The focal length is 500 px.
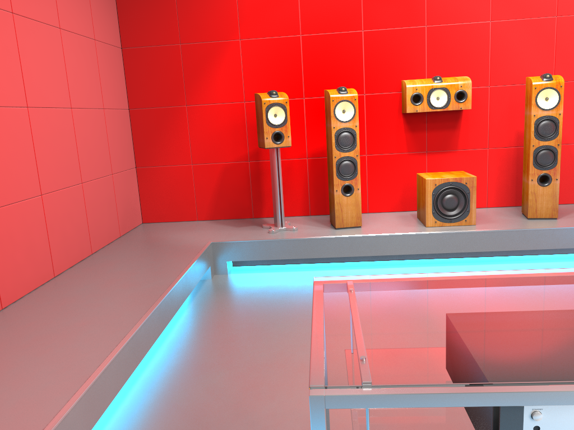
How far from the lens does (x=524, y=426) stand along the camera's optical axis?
32.8 inches

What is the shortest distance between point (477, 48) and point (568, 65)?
73 cm

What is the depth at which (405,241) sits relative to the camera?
351 cm

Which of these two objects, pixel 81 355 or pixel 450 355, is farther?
pixel 81 355

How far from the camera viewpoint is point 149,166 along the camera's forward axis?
4.33 m

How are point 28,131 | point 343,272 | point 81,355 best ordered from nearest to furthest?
point 81,355
point 28,131
point 343,272

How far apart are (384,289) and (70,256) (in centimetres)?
255

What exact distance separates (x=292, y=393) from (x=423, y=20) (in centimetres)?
316

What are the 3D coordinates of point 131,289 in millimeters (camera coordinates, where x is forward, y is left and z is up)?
(2685, 840, -401)

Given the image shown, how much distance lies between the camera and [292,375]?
218 cm

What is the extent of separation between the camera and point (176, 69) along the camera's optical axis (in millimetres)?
4153

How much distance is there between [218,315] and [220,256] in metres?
0.79

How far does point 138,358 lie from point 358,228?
205cm

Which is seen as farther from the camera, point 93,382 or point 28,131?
point 28,131

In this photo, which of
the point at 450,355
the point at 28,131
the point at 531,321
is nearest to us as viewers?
the point at 450,355

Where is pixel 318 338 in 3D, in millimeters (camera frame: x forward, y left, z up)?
(969, -62, -241)

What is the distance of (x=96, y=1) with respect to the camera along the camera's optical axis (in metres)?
3.72

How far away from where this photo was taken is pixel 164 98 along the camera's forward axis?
166 inches

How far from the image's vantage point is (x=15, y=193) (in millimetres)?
2644

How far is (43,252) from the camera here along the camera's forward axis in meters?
2.87

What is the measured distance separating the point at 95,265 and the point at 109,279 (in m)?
0.36

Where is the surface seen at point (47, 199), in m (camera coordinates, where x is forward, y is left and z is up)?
(2.94, 1.42, 0.09)

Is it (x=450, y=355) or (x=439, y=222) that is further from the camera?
(x=439, y=222)
